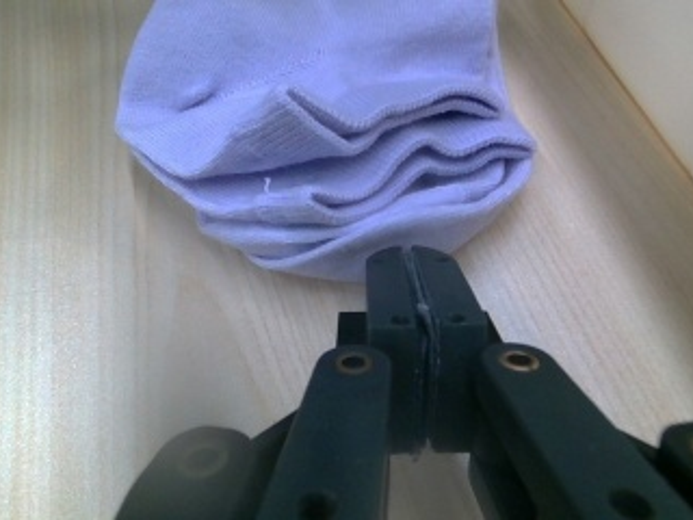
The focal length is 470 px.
> Is it the case that point (572, 248) is closer to the camera than point (475, 219)? True or false?
False
> Estimate the camera's range to point (393, 198).
9.7 cm
> Estimate the camera's range to point (319, 187).
10.6 cm
